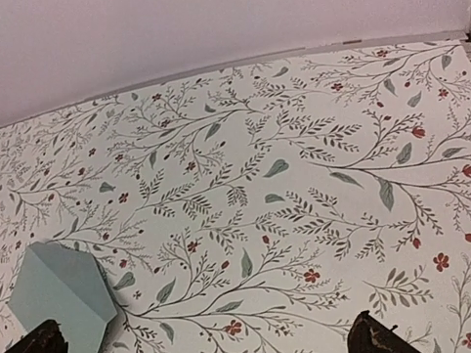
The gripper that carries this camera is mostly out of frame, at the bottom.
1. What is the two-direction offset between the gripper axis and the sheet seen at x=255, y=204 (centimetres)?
right by 6.0cm, then down by 10.4cm
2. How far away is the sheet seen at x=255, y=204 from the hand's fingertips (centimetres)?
27.9cm
